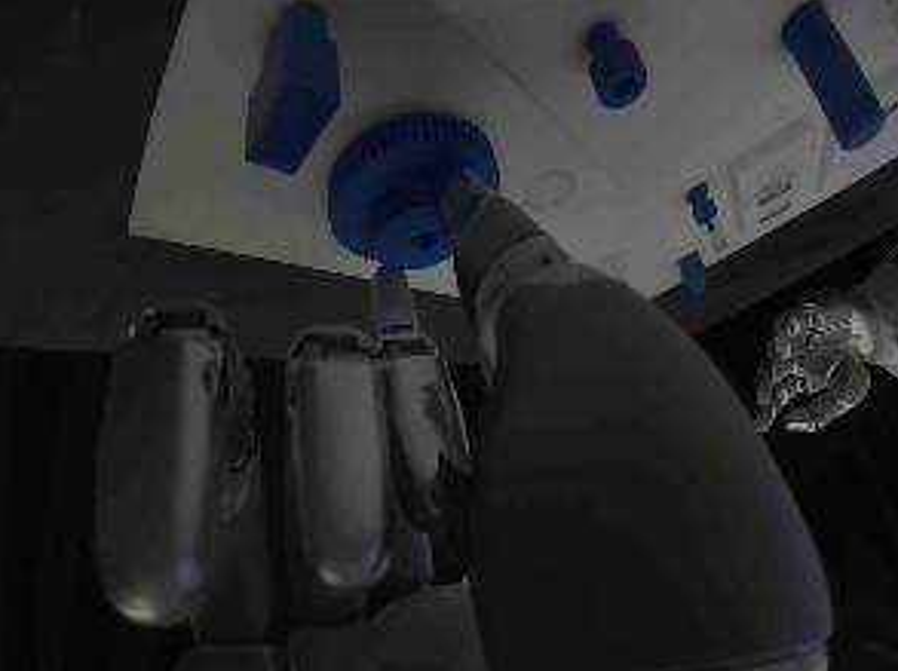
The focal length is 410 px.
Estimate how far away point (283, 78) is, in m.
0.066
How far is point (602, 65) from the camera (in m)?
0.088
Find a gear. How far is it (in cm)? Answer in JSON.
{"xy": [387, 185], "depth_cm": 12.9}
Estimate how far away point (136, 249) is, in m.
0.119
